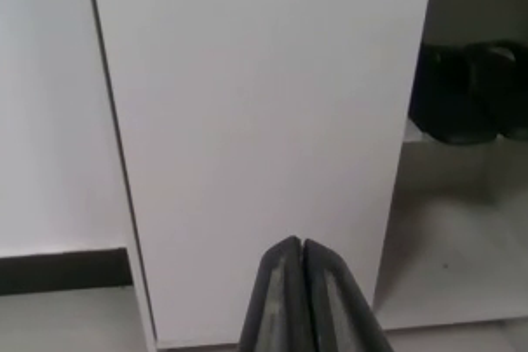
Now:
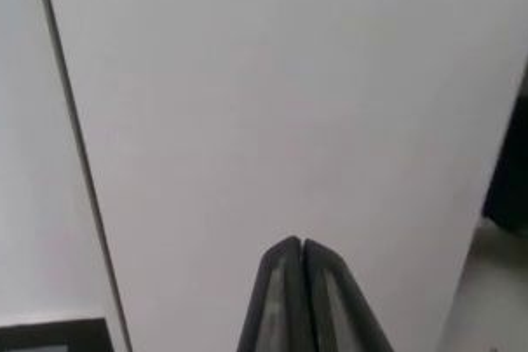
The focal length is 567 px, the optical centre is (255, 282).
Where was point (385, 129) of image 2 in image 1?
[332, 46]
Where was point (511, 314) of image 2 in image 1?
[460, 238]
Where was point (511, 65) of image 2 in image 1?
out of view
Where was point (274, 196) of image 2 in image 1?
[245, 104]
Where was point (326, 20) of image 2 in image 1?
out of view
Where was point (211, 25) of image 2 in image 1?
out of view
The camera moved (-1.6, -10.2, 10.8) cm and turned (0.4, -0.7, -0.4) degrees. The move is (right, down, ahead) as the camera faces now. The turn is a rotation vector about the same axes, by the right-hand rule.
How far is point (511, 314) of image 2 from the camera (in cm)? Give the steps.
Match in image 1: (460, 238)
Lens distortion: small
With the camera's turn undone = (460, 238) rotated by (-0.4, 0.7, 0.4) degrees = (468, 243)
Parallax in y = 243 - 314 = -71 px
Pixels from centre = 243 - 282 = -39 px
Depth = (focal length * move down - pixels from centre * move ahead) / parallax = (567 * (-10.2) - (-39) * 10.8) / (-71) = (-5783.4 - (-421.2)) / (-71) = -5362.2 / (-71) = 75.5 cm
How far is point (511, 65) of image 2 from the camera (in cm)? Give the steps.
Match in image 1: out of view, so can't triangulate
Estimated depth ≈ 37.8 cm
